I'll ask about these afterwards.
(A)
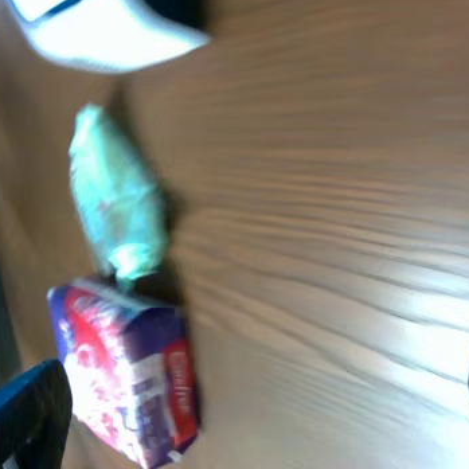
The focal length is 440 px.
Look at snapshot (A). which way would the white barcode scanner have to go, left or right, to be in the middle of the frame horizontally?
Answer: Right.
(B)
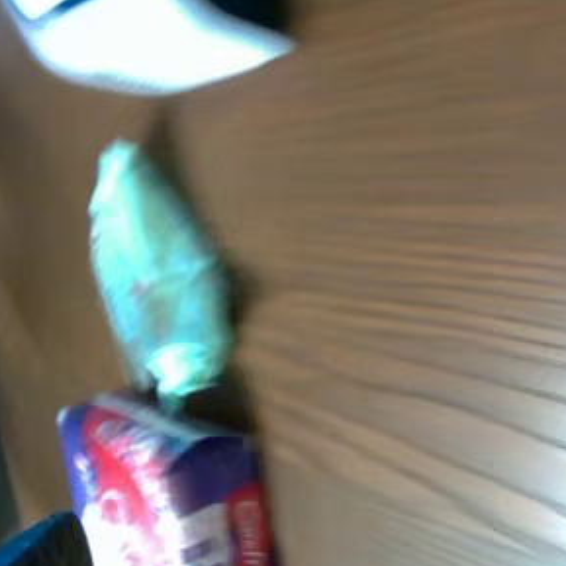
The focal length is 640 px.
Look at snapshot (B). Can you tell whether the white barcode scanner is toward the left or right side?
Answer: Left.
